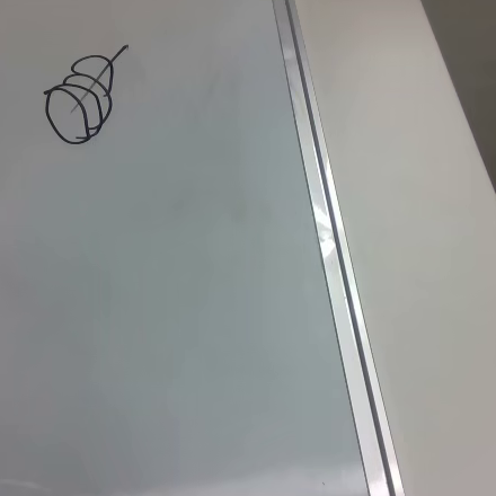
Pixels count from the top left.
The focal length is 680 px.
Which direction and how far sideways to align the fingertips with the notes at (82, 102)? Left 9.9cm.
Compute the distance along the gripper's forward axis from the finger tips to the notes at (82, 102). Approximately 38.1cm.
